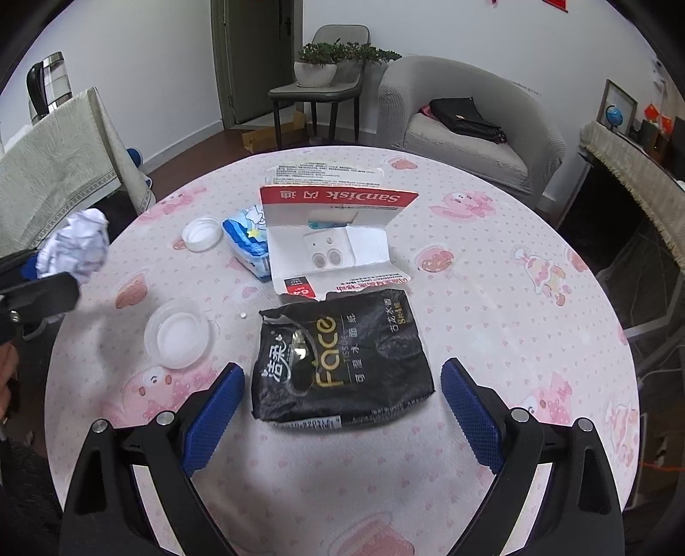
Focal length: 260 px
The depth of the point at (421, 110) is 38 inches.
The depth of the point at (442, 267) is 7 inches.
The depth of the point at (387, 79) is 26 inches.
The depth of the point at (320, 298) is 5 inches.
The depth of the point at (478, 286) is 6 inches.
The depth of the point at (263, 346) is 4 inches.
